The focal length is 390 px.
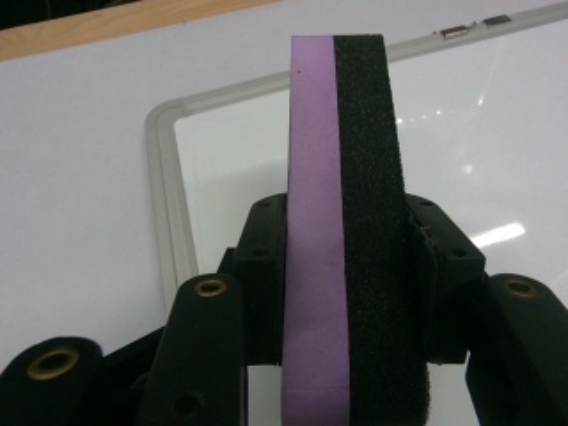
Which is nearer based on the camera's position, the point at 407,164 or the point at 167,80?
the point at 407,164

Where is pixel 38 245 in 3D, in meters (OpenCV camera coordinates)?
(-0.134, 0.018, 0.216)

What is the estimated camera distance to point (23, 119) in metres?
0.276

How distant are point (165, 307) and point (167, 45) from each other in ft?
0.718

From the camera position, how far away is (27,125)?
10.72 inches

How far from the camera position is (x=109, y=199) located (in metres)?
0.228

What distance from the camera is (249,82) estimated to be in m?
0.257

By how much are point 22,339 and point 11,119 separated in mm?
169

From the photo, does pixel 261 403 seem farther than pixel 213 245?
No

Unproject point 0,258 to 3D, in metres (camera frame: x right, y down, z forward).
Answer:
(-0.152, 0.024, 0.214)

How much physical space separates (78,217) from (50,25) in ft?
0.889

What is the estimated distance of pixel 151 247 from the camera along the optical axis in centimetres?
20.6

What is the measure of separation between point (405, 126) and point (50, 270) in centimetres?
20.9

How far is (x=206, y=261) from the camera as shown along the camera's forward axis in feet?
0.614

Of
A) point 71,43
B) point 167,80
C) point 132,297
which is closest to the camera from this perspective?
point 132,297

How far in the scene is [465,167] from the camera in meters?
0.200

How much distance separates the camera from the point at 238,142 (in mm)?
228
